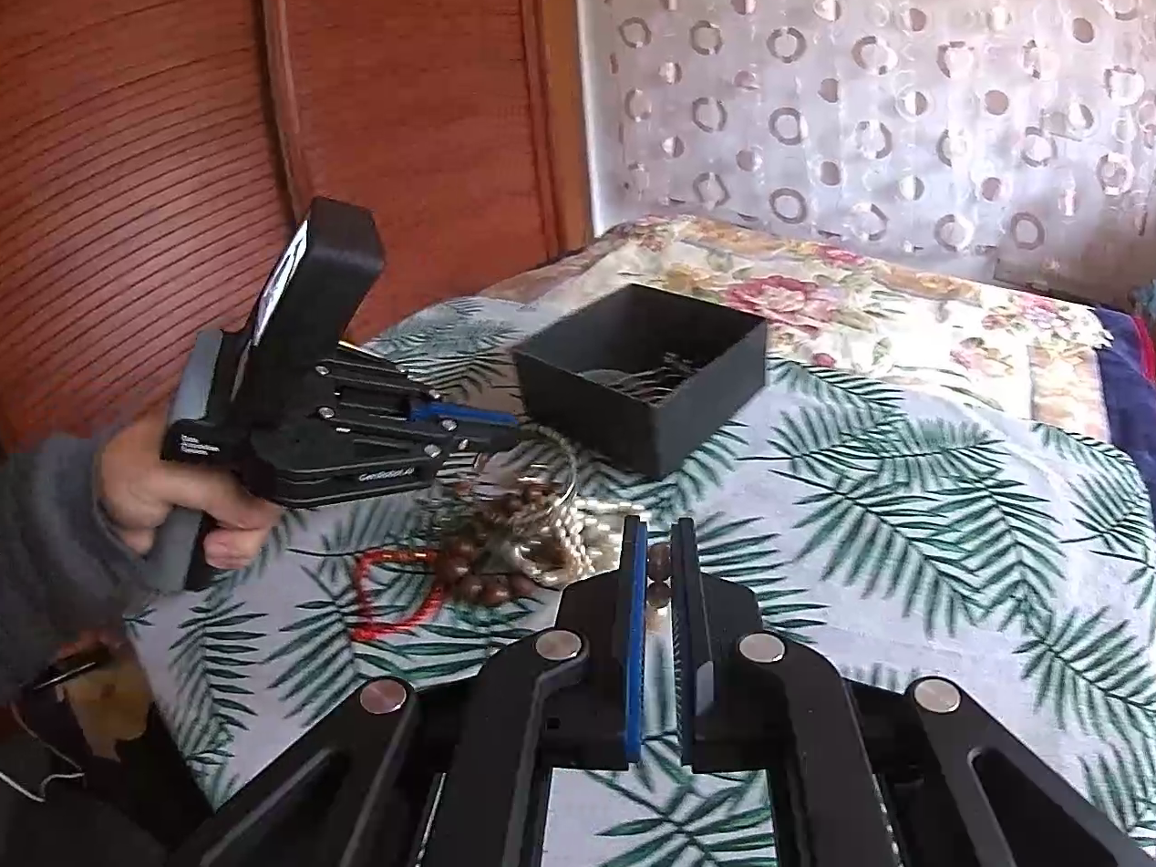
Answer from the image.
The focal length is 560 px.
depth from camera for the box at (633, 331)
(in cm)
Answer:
44.9
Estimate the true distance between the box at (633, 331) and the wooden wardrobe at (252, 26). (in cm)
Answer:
93.3
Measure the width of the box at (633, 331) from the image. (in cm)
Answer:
15.5
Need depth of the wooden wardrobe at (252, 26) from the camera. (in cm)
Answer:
62.7
